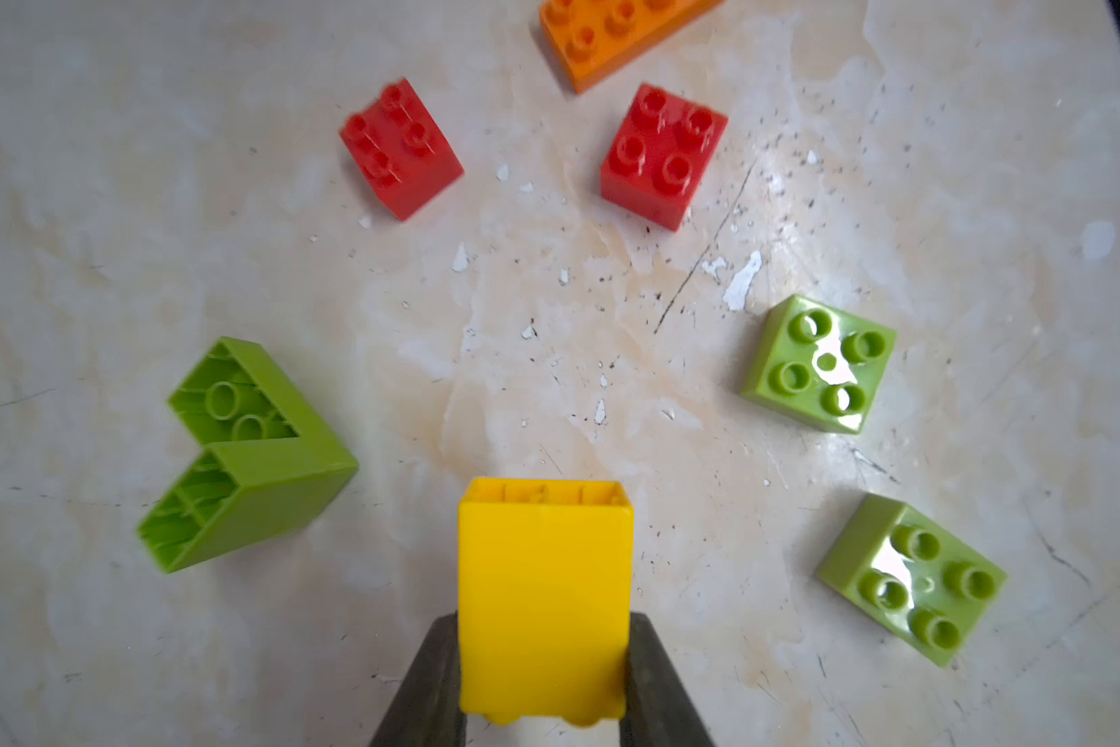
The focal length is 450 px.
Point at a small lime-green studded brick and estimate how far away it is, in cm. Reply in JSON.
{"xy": [917, 580], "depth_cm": 13.0}
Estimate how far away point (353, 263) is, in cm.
18.4
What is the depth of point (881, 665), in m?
0.147
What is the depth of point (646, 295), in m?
0.166
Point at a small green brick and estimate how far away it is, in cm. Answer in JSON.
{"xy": [275, 464], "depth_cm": 13.5}
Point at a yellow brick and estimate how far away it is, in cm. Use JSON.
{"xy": [544, 534], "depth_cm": 8.0}
